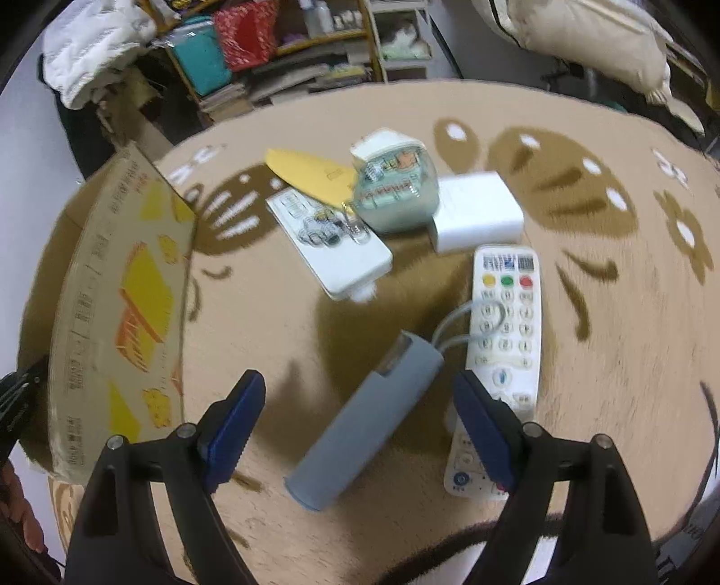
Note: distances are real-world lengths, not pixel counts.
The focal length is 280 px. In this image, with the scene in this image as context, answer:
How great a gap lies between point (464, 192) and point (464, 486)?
180mm

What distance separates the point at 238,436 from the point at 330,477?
0.063m

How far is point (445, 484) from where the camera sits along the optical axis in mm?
118

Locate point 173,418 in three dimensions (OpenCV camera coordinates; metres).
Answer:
(-0.134, 0.086, 0.154)

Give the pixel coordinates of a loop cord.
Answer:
(443,323)

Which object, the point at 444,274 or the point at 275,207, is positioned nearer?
the point at 444,274

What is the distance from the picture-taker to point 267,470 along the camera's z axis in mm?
140

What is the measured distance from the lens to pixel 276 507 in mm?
128

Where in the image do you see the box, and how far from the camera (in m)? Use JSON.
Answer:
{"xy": [121, 296], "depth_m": 0.134}

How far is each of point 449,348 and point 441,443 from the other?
56 mm

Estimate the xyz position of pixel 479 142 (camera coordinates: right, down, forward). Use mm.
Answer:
(116, -152, 221)

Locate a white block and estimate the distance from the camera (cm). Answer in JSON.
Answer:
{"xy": [476, 211], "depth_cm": 16.1}

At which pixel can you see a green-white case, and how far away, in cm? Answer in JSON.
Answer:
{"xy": [396, 189], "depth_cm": 15.3}

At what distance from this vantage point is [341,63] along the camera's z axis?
0.765m

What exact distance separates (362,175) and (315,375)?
0.133 m

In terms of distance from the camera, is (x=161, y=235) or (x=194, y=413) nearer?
(x=194, y=413)

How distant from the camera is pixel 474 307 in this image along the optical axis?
149 mm

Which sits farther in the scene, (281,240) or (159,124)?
(159,124)

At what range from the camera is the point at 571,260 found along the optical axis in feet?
0.511

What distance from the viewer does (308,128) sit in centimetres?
28.4

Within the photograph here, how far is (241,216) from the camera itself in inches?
9.15
